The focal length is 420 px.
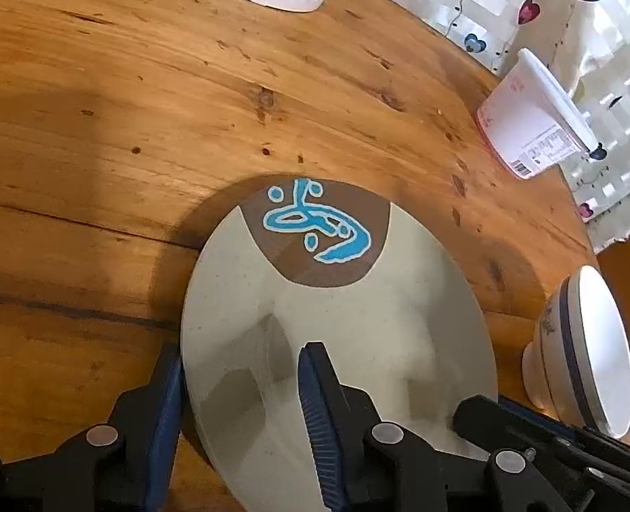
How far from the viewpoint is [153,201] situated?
0.15 m

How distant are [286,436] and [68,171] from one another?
4.75 inches

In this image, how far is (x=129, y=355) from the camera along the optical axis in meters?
0.12

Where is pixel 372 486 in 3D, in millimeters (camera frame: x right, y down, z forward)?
(13, 44, 71)

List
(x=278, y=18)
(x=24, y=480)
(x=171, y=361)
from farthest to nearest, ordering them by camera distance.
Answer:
(x=278, y=18), (x=171, y=361), (x=24, y=480)

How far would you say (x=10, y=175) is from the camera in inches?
4.58

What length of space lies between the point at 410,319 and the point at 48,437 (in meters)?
0.15

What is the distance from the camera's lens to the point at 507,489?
6.5 cm

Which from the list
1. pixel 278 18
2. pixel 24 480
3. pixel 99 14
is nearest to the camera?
pixel 24 480

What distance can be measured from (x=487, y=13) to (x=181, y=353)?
0.62m

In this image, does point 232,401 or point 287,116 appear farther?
point 287,116

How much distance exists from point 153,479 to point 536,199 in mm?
433

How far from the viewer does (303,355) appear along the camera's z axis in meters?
0.12

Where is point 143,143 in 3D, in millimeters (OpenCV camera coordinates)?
(-69, -46, 155)

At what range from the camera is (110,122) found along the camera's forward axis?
0.15 m

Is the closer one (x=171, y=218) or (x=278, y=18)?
(x=171, y=218)

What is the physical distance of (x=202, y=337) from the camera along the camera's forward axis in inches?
4.70

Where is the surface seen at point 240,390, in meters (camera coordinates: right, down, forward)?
(-0.022, 0.041, 0.122)

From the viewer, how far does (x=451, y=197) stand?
0.905 ft

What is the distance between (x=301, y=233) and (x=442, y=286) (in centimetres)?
7.8

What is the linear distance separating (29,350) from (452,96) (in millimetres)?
397

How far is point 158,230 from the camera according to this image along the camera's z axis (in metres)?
0.14

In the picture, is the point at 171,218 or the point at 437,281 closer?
the point at 171,218
